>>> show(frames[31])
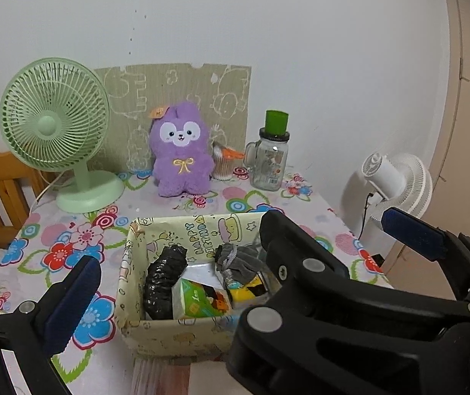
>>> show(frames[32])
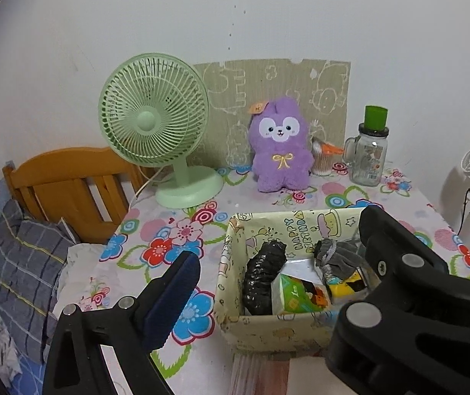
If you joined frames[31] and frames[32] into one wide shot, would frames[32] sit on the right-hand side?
No.
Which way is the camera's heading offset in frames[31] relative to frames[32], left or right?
Right.
